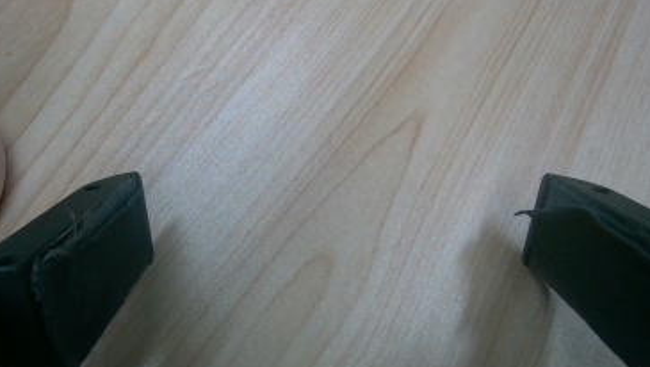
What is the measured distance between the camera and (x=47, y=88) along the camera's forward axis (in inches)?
4.45

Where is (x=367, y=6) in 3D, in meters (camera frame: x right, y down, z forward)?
(0.014, -0.059, 0.132)

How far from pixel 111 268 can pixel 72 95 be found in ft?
0.229

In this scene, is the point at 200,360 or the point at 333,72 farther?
the point at 333,72

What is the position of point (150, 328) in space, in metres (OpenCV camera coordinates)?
(-0.041, 0.034, 0.087)

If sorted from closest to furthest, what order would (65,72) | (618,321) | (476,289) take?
(618,321) → (476,289) → (65,72)

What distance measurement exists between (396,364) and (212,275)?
4.8 cm

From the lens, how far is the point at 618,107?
119mm

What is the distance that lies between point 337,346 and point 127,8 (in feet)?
0.410

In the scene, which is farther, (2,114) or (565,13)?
(565,13)

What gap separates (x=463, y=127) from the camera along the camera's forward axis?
11.4 cm

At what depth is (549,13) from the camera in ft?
0.439

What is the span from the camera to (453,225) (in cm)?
10.1

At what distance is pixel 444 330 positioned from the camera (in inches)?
3.55

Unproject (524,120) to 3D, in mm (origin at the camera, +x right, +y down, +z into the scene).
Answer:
(58, -18, 116)

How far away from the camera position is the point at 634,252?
0.204 feet

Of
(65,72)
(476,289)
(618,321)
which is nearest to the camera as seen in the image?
(618,321)

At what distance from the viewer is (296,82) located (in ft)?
0.385

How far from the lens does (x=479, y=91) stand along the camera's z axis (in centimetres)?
11.9

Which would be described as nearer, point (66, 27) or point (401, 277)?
point (401, 277)

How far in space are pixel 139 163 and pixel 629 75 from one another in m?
0.149

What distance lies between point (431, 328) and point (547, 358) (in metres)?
0.027

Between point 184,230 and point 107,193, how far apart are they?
0.091 ft
